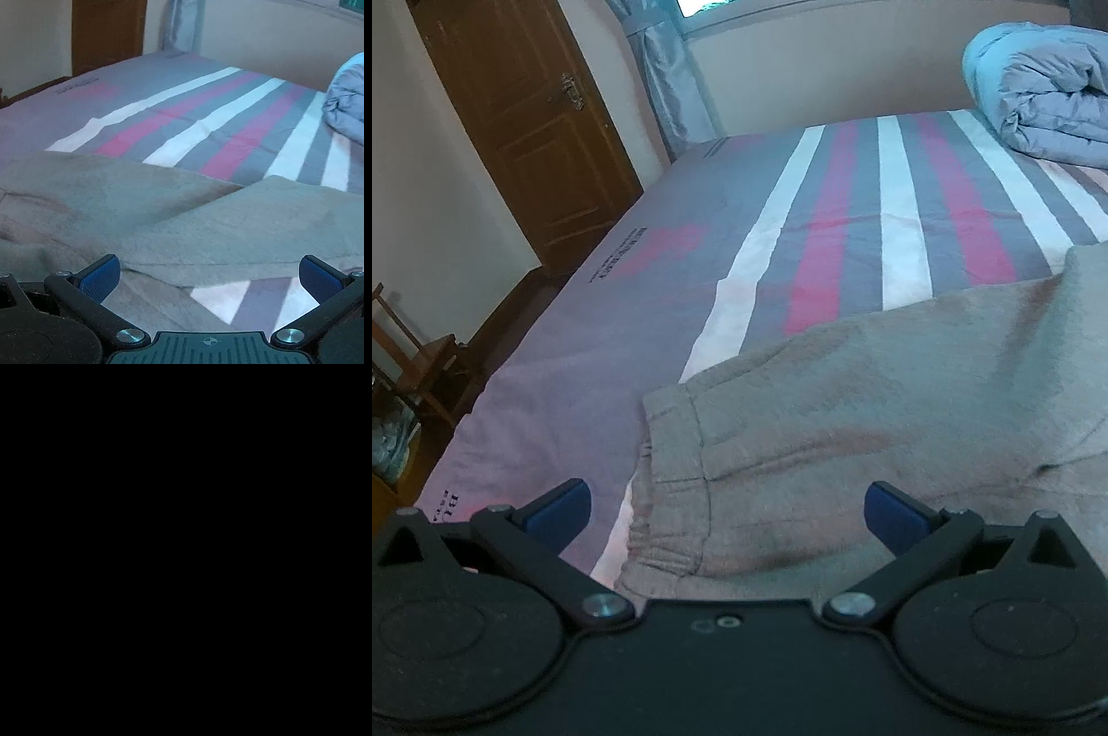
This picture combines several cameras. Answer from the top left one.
> Pixel x=251, y=97 is how far from the camera? Report lengths in cm. Digits only.
85.5
> The pants at x=174, y=217 is how far from the camera? Report lengths in cm. Digits only.
34.9
> The bed at x=174, y=111 is how far from the camera? Report lengths in cm. Digits only.
70.6
> Pixel x=115, y=67 is how far from the camera? Report lengths in cm. Digits only.
101.8
> Pixel x=306, y=169 is how far from the camera? Report lengths in cm. Digits only.
51.8
> Pixel x=288, y=219 is how far from the camera? Report lengths in cm. Digits only.
39.3
